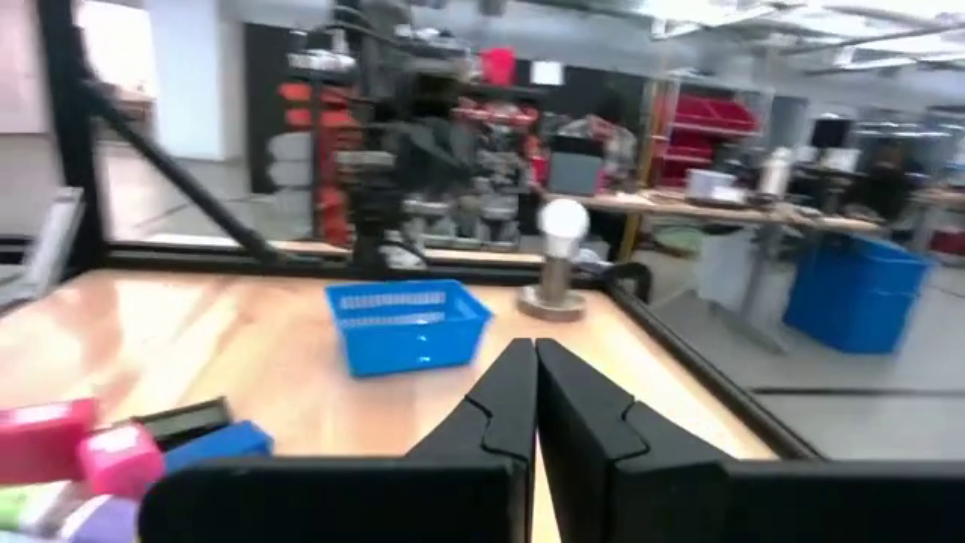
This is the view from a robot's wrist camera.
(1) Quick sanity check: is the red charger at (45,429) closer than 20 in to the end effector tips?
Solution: Yes.
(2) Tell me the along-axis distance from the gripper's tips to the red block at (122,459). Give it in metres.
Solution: 0.133
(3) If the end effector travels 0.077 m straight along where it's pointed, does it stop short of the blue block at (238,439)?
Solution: Yes.
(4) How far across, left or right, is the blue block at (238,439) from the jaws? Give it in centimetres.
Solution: 18.1 to the left
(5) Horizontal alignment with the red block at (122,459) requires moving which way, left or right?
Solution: left
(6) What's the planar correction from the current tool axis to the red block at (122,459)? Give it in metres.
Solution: 0.224 to the left, then 0.147 down
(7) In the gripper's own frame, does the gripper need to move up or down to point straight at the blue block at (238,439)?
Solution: down
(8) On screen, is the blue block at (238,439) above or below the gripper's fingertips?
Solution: Below.
